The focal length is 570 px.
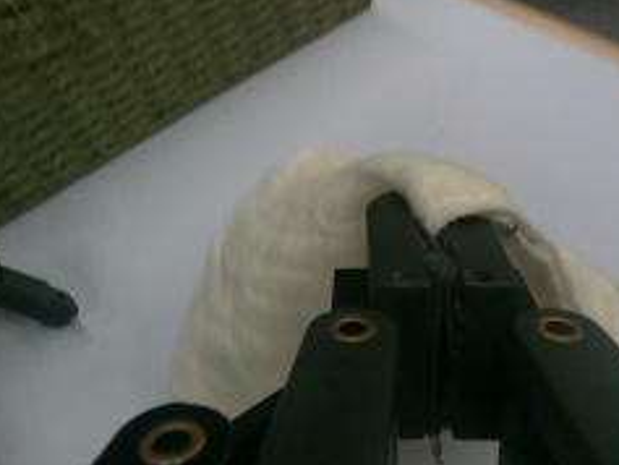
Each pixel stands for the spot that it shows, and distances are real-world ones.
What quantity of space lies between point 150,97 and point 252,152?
0.239ft

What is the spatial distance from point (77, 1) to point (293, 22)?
0.15 m

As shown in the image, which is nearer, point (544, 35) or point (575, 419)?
point (575, 419)

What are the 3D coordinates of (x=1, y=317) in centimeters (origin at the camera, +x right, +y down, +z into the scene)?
(-15.9, 4.4, 31.6)

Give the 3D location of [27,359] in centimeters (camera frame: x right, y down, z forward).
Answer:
(-13.8, 6.2, 30.0)

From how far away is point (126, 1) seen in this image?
318 mm

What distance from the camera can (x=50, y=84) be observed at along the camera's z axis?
1.059 ft

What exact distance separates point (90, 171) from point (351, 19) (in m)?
0.22

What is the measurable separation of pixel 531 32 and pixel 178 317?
0.31 m

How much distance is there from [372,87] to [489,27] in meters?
0.11

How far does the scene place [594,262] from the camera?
0.908 feet

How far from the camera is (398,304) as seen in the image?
78 millimetres

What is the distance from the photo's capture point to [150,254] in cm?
32.7

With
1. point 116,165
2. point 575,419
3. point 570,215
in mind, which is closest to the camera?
point 575,419

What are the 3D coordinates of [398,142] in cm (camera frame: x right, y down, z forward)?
(5.6, -5.6, 34.9)

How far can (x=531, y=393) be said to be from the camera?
63 mm

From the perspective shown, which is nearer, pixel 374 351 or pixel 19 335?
pixel 374 351

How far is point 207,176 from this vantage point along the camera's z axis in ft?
1.17

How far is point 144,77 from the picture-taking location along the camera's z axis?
1.164ft

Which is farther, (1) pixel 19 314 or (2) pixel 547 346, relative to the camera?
(1) pixel 19 314

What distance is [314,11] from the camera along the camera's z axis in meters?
0.41

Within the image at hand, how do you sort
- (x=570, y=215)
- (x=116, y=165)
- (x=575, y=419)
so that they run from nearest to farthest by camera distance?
1. (x=575, y=419)
2. (x=570, y=215)
3. (x=116, y=165)

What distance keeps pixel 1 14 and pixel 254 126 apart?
15.0 centimetres
